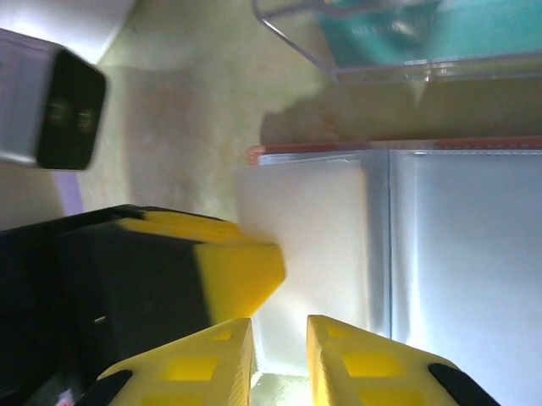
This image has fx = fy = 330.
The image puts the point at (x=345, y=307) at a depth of 0.129 m.
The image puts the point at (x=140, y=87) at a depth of 0.281 m.
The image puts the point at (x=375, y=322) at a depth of 0.130 m.
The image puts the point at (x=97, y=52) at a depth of 0.319 m.
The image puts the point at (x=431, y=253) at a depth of 0.112 m.
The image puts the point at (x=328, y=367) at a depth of 0.064 m.
